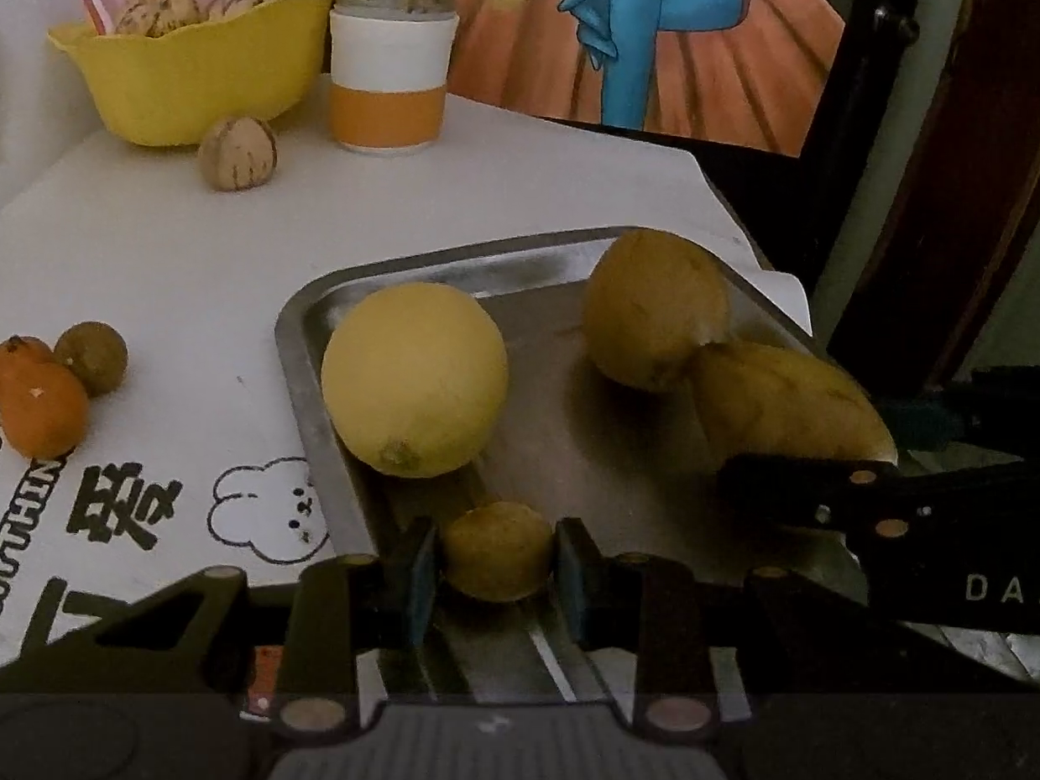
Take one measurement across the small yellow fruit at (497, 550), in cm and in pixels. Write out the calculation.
Physical size ≈ 2.5 cm
Edges: (497, 500), (497, 604)
Size in pixels = 604 − 500 = 104 px
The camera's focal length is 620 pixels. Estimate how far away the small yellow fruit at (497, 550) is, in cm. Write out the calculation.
Distance from the camera = focal length × physical size / size in pixels = 620 × 2.5 / 104 = 14.9 cm
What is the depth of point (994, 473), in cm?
10.1
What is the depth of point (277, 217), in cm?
30.6
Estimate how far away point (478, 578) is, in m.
0.138
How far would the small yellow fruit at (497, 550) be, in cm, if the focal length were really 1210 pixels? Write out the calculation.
Distance from the camera = focal length × physical size / size in pixels = 1210 × 2.5 / 104 = 29.1 cm
